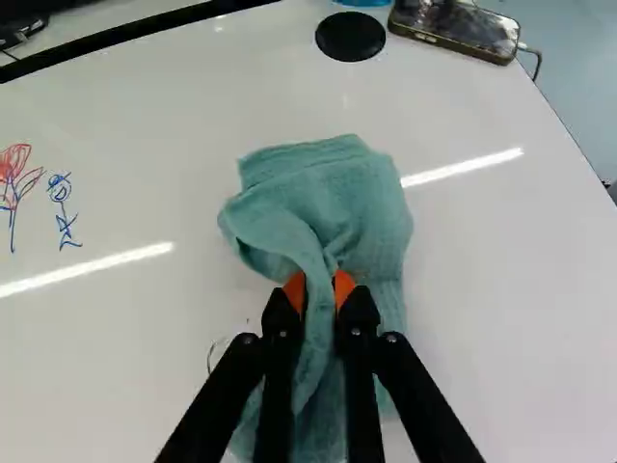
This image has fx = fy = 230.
Query: Give the depth of the black disc at x=349, y=37 relative to the camera. Use millimeters.
Result: 291 millimetres
Query: In this picture, how far from the camera is the phone at x=458, y=27 (millimeters)?
Result: 281 millimetres
Query: What's the camera depth reading for the green towel at x=337, y=198 (millimeters)?
Result: 166 millimetres
